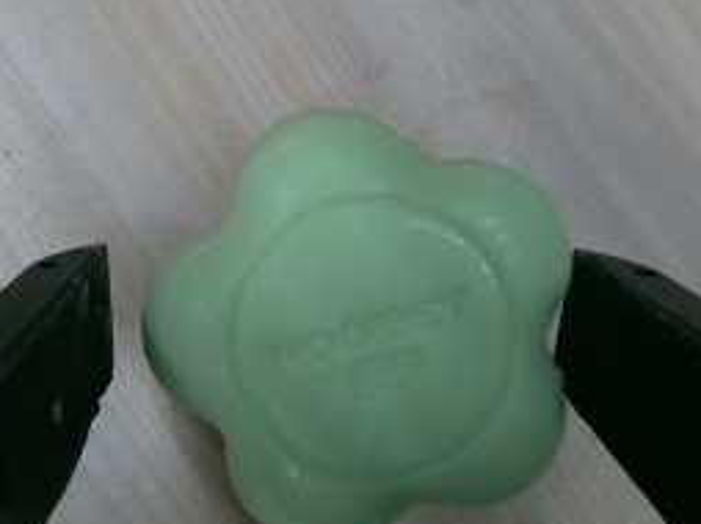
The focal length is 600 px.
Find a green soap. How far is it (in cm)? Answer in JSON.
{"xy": [346, 321], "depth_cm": 8.2}
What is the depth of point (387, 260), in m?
0.082
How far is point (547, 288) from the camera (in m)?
0.087
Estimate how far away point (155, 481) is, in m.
0.118
